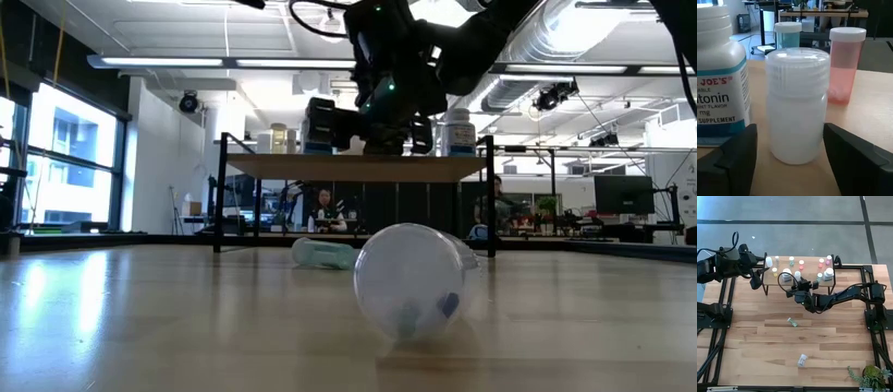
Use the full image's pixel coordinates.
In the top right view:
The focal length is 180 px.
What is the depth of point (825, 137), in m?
0.10
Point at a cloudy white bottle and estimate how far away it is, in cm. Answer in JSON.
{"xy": [796, 105], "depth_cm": 8.2}
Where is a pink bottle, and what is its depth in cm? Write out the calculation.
Location: (845, 66)
Endpoints: (845, 105), (848, 27)
Size in pixels = √((848 − 845)² + (105 − 27)²) = 78 px
Physical size ≈ 6.6 cm
Depth = focal length × physical size / size in pixels = 180 × 6.6 / 78 = 15.2 cm
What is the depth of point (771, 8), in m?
3.10
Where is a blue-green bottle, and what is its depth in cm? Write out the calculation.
Location: (788, 34)
Endpoints: (775, 36), (799, 33)
Size in pixels = √((799 − 775)² + (36 − 33)²) = 24 px
Physical size ≈ 2.3 cm
Depth = focal length × physical size / size in pixels = 180 × 2.3 / 24 = 17.2 cm
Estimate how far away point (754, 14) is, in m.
5.11
